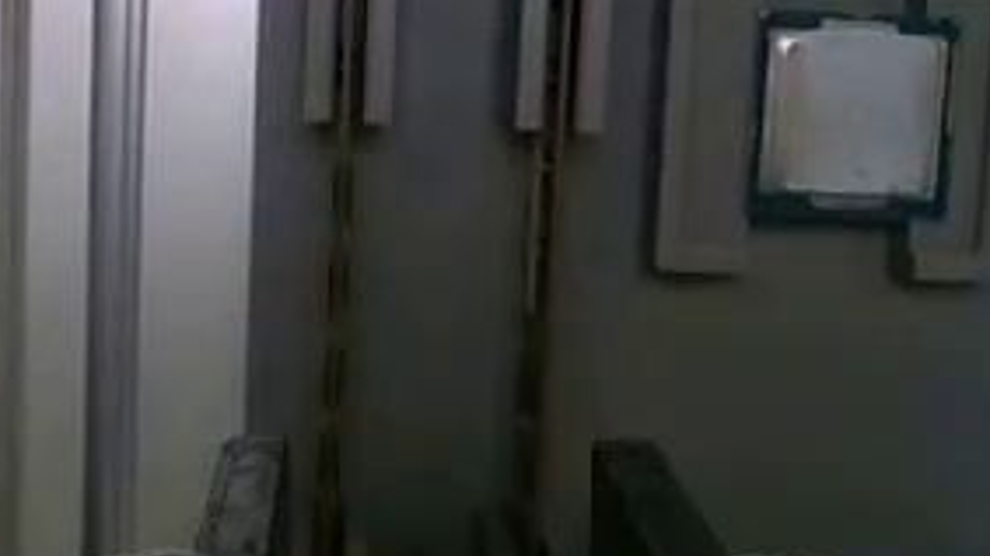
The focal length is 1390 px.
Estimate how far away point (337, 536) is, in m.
0.252
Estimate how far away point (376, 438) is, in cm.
25.5
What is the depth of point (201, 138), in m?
0.258
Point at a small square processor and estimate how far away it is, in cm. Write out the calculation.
Position in the image: (848, 82)
Endpoints: (847, 219), (858, 20)
Size in pixels = sqrt((858 - 847)**2 + (219 - 20)**2) = 199 px
Real size ~ 3.5 cm
Distance from the camera = focal length * real size / size in pixels = 1390 * 3.5 / 199 = 24.4 cm
